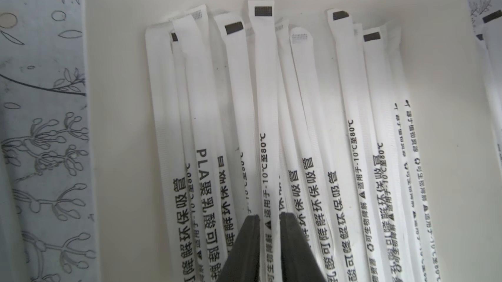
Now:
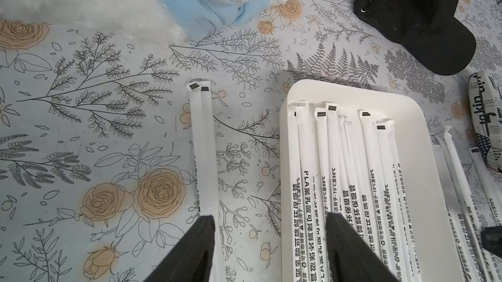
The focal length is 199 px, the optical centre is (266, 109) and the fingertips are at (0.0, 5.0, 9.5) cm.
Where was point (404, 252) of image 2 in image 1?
[413, 252]
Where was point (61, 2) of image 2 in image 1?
out of view
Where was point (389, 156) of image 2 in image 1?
[387, 90]
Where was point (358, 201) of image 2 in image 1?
[319, 186]
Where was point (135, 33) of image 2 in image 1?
out of view
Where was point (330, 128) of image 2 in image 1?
[257, 55]
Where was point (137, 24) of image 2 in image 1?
out of view
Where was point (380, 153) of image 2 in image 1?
[370, 88]
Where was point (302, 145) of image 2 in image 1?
[193, 100]
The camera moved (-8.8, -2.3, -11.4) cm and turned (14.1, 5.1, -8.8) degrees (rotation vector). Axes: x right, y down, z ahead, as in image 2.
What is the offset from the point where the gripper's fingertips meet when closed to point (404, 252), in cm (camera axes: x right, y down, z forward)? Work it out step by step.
In image 1: (413, 252)
Lens distortion: small
With the camera's turn undone = (413, 252) rotated by (-14.1, -5.1, 8.8) degrees = (389, 357)
Shift in y = 357 - 252 = 105 px
Pixels from centre = 357 - 109 = 248 px
Depth = (focal length * move down - pixels from centre * move ahead) / shift = (199 * (-2.3) - 248 * (-11.4)) / 105 = (-457.7 - (-2827.2)) / 105 = 2369.5 / 105 = 22.6 cm
Right of the camera ≈ 15.7 cm
Down from the camera ≈ 15.2 cm
From the fingertips = (right, down, depth) - fingertips = (15.7, 15.2, 22.6) - (0.0, 5.0, 9.5) = (15.7, 10.2, 13.1) cm
If I closed now, would that point be between the fingertips? no
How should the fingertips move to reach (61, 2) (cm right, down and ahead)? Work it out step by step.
In image 1: out of view, so can't triangulate
Depth ≈ 11.2 cm
Right of the camera ≈ -11.6 cm
Down from the camera ≈ -5.7 cm
From the fingertips = (right, down, depth) - fingertips = (-11.6, -5.7, 11.2) - (0.0, 5.0, 9.5) = (-11.6, -10.7, 1.7) cm
If I closed now, would that point be between the fingertips? no
